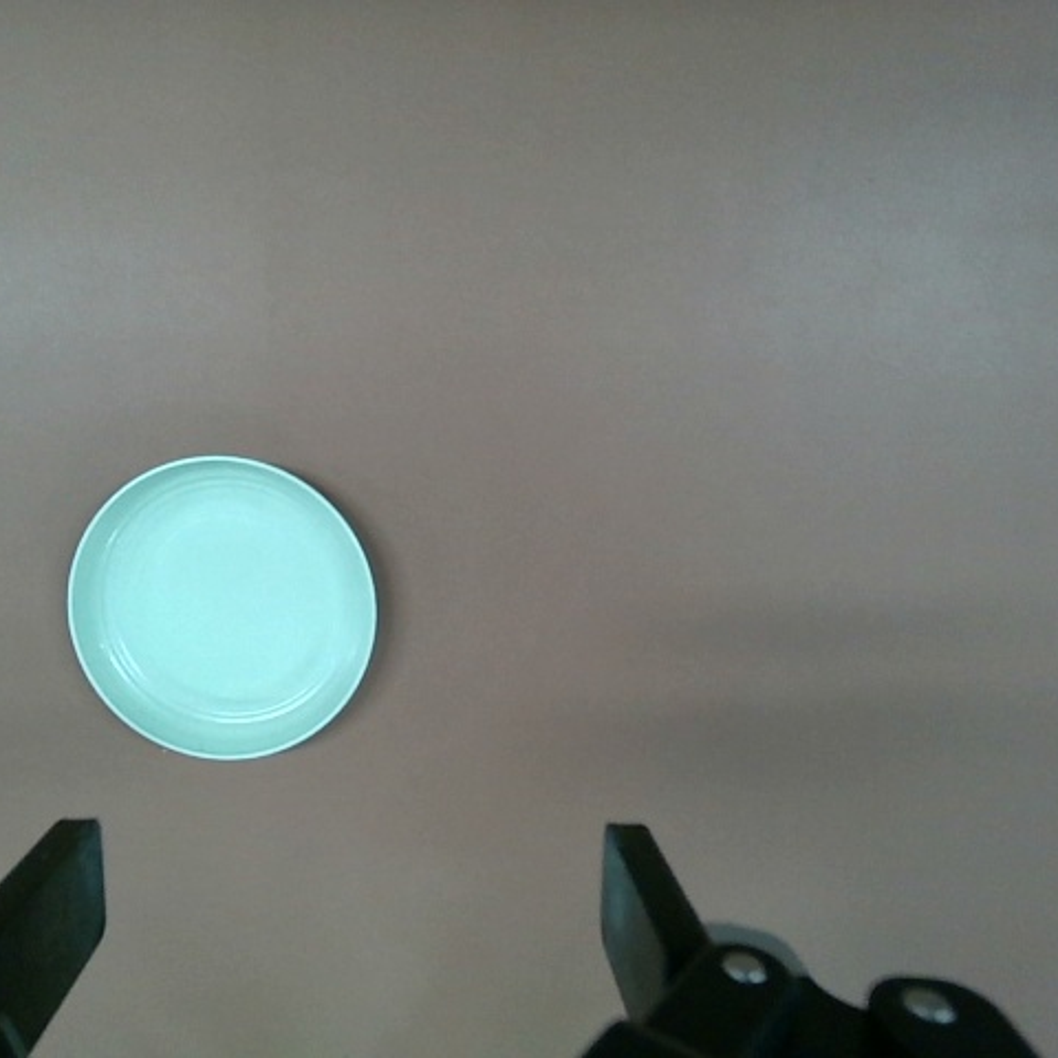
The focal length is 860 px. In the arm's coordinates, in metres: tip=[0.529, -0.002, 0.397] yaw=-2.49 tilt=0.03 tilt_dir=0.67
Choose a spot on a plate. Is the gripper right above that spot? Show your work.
Plate: at (223, 605)
Spot straight below the gripper: (412, 552)
Gap right in the image ≈ -0.126 m
Gap up in the image ≈ -0.033 m
Image right, in the arm's axes = (cos(yaw), sin(yaw)) = (cos(-2.49), sin(-2.49)) = (-0.795, -0.606)
Image up, in the arm's axes = (-sin(yaw), cos(yaw)) = (0.606, -0.795)
Move = gap right × image right + gap up × image up = -0.126 × (-0.795, -0.606) + (-0.033) × (0.606, -0.795) = (0.080, 0.103) m
Target = tip + move = (0.529, -0.002) + (0.080, 0.103) = (0.609, 0.101) m
Length of the move = √(0.080² + 0.103²) = 0.130 m
Lined up (within 0.02 m)? 0.130 ≥ 0.02, so no
